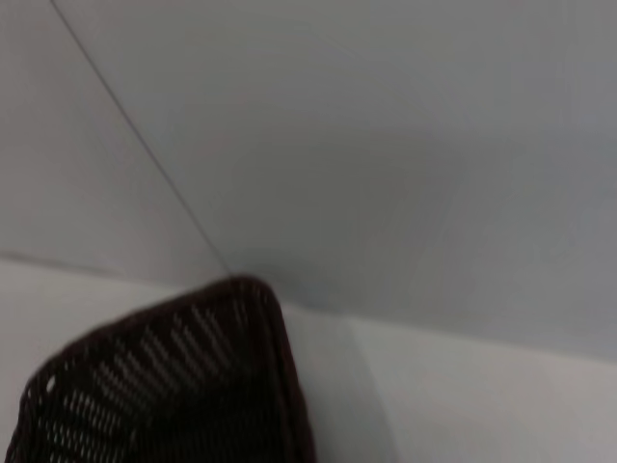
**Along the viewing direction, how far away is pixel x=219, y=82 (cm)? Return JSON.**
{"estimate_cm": 36.8}

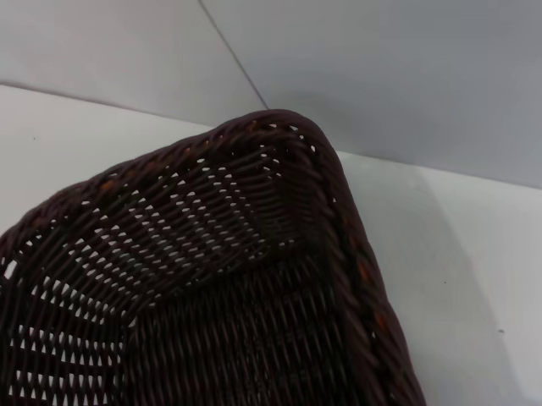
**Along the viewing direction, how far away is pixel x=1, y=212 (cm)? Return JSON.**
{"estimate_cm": 46.8}

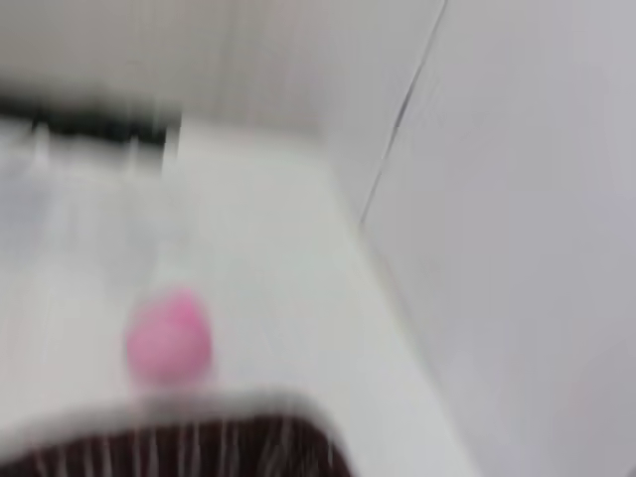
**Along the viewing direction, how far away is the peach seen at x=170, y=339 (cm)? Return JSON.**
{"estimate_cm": 46.6}

